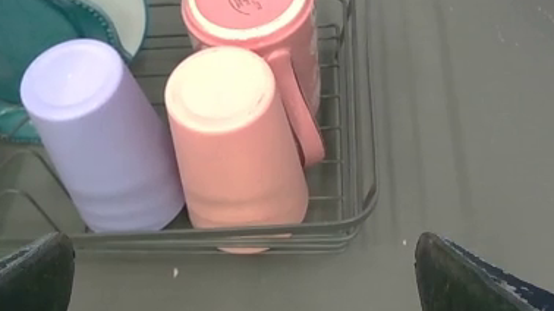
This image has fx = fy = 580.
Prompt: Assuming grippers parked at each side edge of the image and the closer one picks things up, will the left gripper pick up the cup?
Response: yes

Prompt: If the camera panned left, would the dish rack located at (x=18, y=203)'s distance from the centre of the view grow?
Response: no

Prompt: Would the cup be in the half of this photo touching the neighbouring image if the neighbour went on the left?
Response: yes

